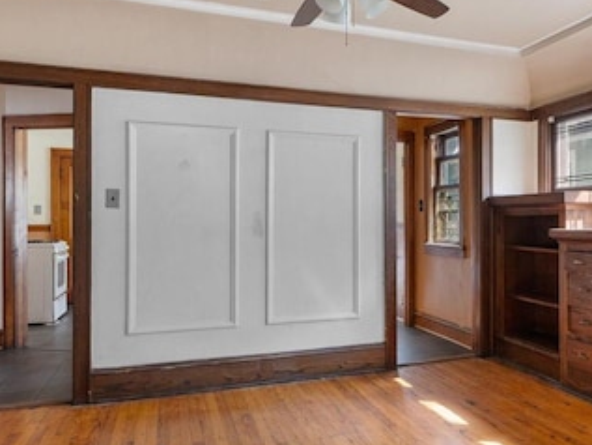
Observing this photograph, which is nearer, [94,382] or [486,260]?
[94,382]

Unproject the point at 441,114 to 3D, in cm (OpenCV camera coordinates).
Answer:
(123, -91, 461)

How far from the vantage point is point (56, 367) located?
4955 mm

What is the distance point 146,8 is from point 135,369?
2.38 meters

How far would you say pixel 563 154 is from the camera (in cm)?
467

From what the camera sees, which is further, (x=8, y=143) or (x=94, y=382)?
(x=8, y=143)

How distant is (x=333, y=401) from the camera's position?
3799 millimetres

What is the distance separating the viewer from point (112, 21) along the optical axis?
12.8 feet

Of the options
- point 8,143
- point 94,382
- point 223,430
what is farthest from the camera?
point 8,143

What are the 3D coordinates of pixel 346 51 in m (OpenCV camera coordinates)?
(0.40, -1.30, 4.27)

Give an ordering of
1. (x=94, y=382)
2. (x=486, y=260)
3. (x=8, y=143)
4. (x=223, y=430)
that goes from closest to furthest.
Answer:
(x=223, y=430) → (x=94, y=382) → (x=486, y=260) → (x=8, y=143)

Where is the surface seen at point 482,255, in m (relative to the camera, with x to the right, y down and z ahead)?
(1.64, 0.29, 4.75)

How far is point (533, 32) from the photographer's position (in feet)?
13.3

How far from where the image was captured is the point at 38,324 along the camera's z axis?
6706mm

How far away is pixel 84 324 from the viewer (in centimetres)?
401

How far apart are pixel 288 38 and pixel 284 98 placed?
16.9 inches

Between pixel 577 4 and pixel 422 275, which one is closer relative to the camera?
pixel 577 4

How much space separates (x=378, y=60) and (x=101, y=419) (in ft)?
10.1

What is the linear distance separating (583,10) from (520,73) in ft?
3.81

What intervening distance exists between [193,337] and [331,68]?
7.23ft

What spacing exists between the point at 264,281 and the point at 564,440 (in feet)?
7.52

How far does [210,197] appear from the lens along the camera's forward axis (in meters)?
4.17

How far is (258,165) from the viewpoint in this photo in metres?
4.25
